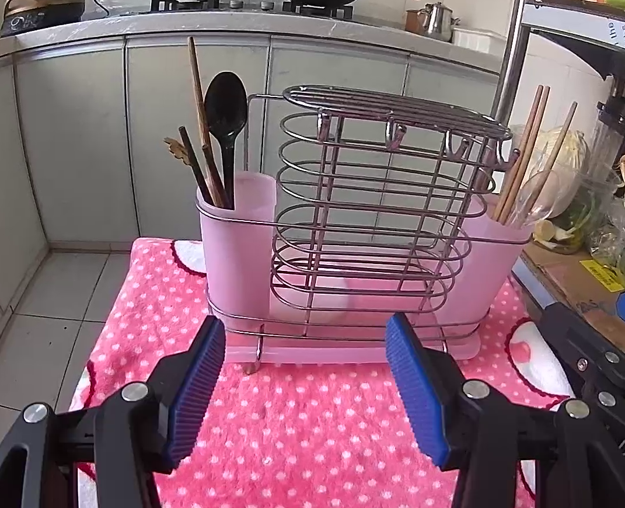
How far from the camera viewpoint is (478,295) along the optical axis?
0.30 meters

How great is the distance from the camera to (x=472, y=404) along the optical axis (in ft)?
0.24

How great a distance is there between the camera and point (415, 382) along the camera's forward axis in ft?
0.30

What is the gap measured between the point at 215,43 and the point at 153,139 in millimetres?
324

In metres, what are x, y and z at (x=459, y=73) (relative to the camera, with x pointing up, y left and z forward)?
(0.547, -0.457, 0.940)

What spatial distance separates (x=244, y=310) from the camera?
30.0 cm

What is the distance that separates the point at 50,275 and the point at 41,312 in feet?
0.59

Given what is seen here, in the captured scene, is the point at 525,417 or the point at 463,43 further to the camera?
the point at 463,43

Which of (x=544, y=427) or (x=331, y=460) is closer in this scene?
(x=544, y=427)

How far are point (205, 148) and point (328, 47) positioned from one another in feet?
2.55

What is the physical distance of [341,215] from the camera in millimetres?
1178

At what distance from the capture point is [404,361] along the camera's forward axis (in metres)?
0.10

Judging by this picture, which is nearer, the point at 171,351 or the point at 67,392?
the point at 171,351

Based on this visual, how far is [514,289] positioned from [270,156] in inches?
30.93

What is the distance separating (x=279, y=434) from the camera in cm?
27.5

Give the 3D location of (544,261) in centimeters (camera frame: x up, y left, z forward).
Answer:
(-1.7, -36.7, 48.4)

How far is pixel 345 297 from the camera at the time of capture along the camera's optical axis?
37.0 centimetres
